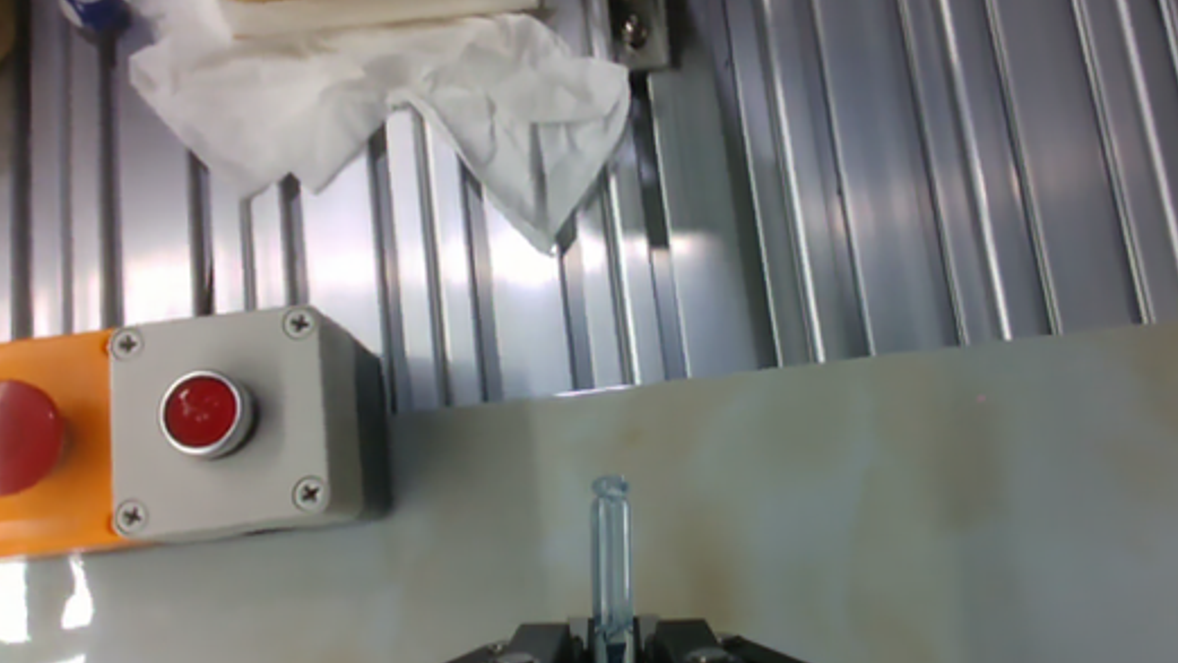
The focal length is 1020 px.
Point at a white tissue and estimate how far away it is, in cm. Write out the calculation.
Pixel: (274, 105)
Opposite edges: (138, 52), (612, 149)
Apparent size = √((612 - 138)² + (149 - 52)²) = 484 px
Real size ≈ 21.1 cm
Distance from the camera = focal length × real size / apparent size = 1020 × 21.1 / 484 = 44.5 cm
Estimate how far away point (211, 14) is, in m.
0.444
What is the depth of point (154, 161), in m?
0.459
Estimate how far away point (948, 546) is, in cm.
42.1
